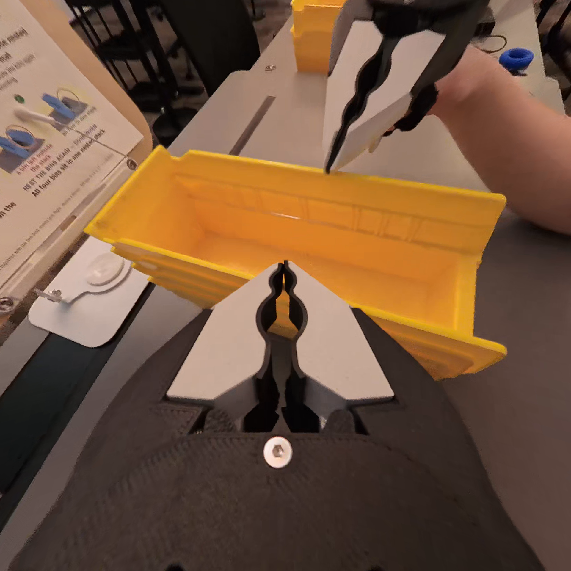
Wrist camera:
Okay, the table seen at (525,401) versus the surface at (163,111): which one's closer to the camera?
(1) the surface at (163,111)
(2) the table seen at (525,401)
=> 2
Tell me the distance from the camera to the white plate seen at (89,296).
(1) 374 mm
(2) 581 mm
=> 1
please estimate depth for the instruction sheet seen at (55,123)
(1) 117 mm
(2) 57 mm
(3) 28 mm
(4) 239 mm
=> 4
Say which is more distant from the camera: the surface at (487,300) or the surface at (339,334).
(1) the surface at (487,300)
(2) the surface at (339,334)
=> 1
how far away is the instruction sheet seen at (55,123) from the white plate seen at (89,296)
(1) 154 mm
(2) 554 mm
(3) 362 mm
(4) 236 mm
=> 4
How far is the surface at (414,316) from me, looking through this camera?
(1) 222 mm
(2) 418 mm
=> 1
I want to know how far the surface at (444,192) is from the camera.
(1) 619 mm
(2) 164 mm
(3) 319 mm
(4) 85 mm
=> 2
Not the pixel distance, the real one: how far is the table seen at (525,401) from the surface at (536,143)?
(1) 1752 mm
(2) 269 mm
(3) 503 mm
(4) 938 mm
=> 2
